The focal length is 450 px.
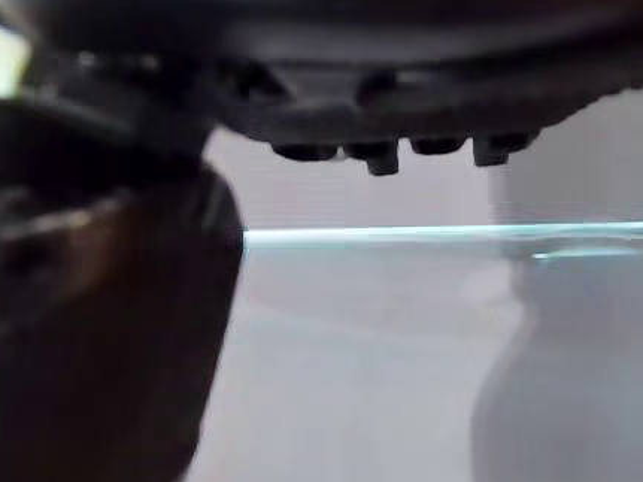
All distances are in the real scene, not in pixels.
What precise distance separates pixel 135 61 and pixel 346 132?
34mm

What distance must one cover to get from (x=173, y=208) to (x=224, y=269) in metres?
0.015

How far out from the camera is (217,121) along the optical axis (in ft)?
0.229

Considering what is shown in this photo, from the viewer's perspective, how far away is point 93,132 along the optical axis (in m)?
0.059

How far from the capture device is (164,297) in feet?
0.206

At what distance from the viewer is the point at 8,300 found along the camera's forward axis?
0.047m

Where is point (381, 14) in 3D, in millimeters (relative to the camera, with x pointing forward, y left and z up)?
(51, -7, 26)

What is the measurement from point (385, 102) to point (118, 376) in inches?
2.07

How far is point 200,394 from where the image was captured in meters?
0.078

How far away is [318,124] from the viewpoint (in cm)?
7.4

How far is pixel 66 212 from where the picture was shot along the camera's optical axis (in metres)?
0.048

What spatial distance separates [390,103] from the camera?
6.7 centimetres

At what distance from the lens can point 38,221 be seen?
0.046 m

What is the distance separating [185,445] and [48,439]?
0.089 feet

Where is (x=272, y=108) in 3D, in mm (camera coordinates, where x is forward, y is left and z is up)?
(69, 7, 20)

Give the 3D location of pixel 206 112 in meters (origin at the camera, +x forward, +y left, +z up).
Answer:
(0.067, 0.017, 0.019)

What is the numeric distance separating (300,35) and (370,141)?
3.6cm
